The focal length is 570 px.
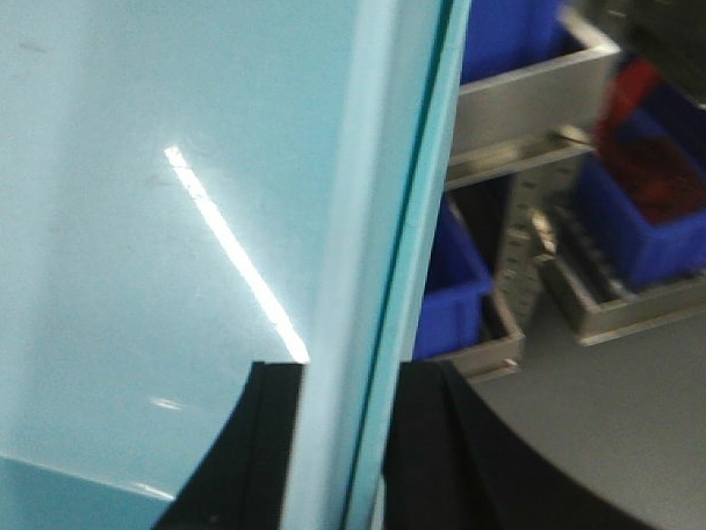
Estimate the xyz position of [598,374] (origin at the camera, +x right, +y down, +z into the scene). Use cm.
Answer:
(45.0, 20.1, 107.4)

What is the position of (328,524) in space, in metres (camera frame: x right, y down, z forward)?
(-0.004, 0.038, 0.086)

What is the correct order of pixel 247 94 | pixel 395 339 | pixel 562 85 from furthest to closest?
pixel 562 85
pixel 247 94
pixel 395 339

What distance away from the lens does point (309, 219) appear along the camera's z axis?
0.688 ft

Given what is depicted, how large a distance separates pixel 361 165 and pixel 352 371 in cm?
3.2

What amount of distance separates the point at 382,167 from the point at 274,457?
0.156 feet

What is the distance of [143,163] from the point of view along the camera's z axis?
8.64 inches

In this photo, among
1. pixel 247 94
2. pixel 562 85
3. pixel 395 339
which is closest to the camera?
pixel 395 339

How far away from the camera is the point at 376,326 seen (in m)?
0.102

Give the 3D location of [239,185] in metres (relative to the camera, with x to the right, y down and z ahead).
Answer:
(-0.043, -0.030, 0.216)

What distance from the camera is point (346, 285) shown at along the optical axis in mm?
89

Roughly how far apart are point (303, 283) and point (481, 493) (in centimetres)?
14.1

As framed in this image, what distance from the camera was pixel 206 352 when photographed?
0.221m

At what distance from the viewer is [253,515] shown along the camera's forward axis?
7.4 cm

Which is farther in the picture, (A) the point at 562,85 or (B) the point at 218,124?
(A) the point at 562,85

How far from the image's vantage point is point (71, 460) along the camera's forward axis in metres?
0.226

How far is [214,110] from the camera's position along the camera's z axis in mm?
213

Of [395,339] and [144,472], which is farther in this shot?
[144,472]

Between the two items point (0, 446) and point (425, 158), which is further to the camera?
point (0, 446)

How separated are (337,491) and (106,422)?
0.168m

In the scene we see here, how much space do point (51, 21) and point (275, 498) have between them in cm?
20.0

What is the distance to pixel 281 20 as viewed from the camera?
20.4 centimetres
